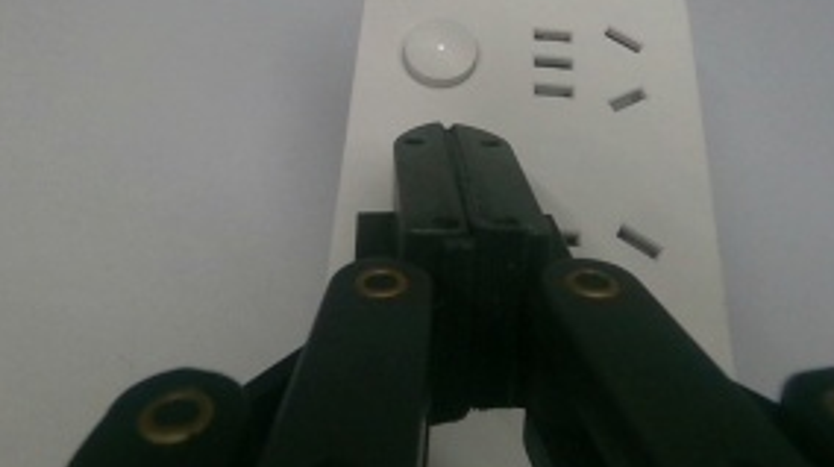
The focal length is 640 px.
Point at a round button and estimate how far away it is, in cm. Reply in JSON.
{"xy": [439, 45], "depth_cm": 13.6}
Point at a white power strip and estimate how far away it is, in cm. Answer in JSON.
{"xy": [524, 39], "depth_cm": 13.8}
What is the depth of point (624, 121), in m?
0.128
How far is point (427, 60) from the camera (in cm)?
13.4
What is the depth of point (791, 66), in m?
0.170
